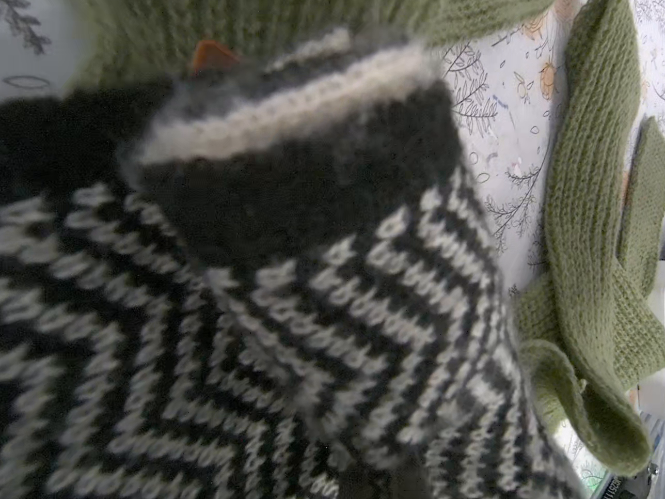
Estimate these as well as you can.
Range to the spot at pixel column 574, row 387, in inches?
It's roughly 6.4 in from the lens.

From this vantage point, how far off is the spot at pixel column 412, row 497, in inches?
That's 2.7 in.

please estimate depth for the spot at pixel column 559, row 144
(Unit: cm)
The spot at pixel column 559, row 144 sits about 18.7 cm away.

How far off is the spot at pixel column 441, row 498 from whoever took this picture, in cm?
8.1 cm.

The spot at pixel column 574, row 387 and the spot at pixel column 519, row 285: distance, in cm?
Approximately 5.4 cm.

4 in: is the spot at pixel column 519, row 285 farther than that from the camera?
yes

